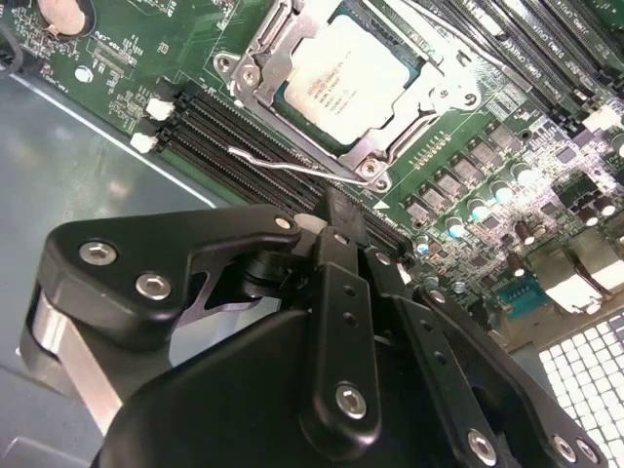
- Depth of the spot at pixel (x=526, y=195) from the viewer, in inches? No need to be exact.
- Depth: 8 inches.
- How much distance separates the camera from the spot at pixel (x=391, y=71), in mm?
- It's about 160 millimetres away.
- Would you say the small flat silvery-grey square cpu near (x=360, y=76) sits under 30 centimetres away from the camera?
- yes
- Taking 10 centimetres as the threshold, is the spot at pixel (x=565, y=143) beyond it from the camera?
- yes
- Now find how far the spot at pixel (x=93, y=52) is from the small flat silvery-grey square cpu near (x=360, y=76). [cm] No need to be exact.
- Approximately 12 centimetres.
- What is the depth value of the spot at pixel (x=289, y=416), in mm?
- Approximately 64 millimetres.
